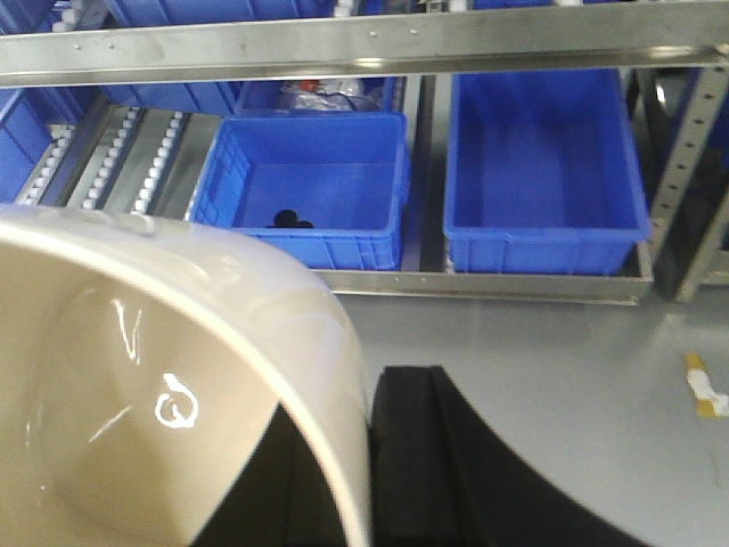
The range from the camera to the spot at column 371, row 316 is 53.0 inches.
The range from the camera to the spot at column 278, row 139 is 50.8 inches.
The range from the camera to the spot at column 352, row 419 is 3.7 inches.
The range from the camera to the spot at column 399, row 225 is 44.1 inches.
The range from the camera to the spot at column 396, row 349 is 50.4 inches.
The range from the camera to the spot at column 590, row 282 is 43.9 inches.
